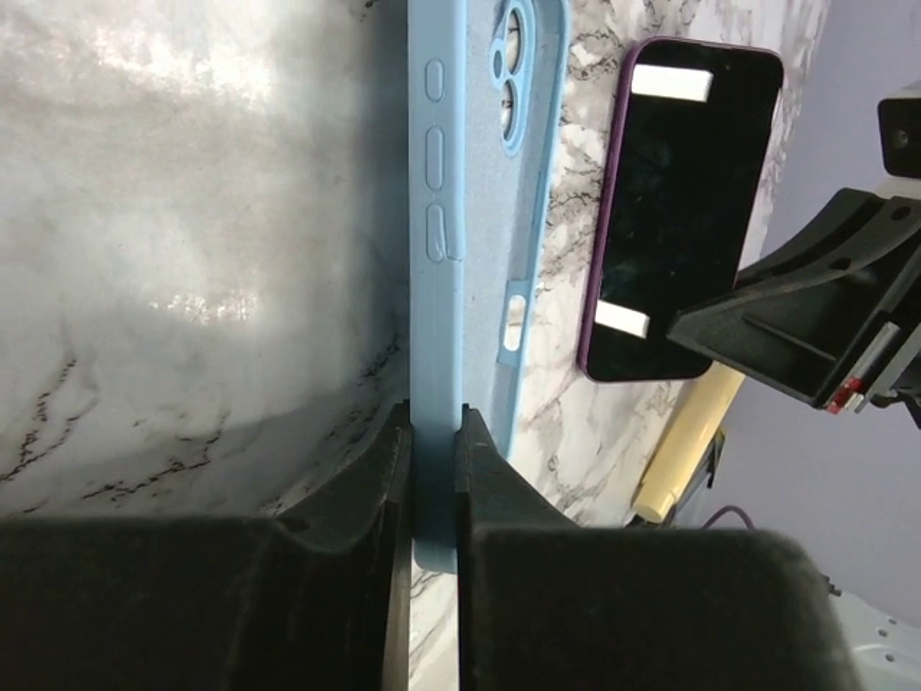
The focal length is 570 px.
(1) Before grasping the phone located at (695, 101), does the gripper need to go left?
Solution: No.
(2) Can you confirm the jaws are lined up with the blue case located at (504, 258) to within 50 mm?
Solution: Yes.
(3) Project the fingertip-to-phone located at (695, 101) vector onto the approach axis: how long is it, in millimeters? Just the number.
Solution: 142
